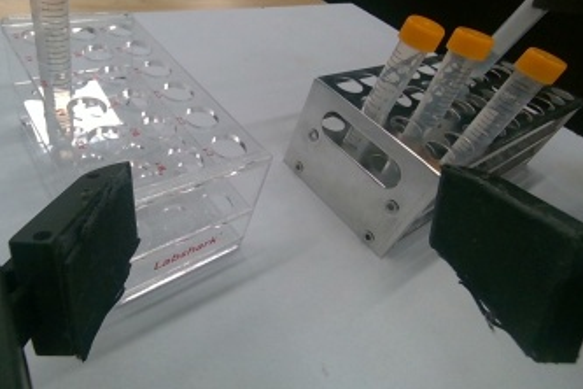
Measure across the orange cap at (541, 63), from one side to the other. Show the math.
Real size ≈ 1.5 cm
Edge pixels: (534, 79), (547, 52)
Apparent size = √((547 − 534)² + (79 − 52)²) = 30 px
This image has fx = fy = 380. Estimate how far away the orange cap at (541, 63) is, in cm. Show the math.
Distance = focal length × real size ÷ apparent size = 380 × 1.5 ÷ 30 = 19.0 cm
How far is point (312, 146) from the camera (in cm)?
26.4
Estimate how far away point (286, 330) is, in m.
0.20
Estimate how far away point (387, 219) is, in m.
0.23
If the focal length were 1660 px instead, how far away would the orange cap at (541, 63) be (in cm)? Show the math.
Distance = focal length × real size ÷ apparent size = 1660 × 1.5 ÷ 30 = 83.0 cm
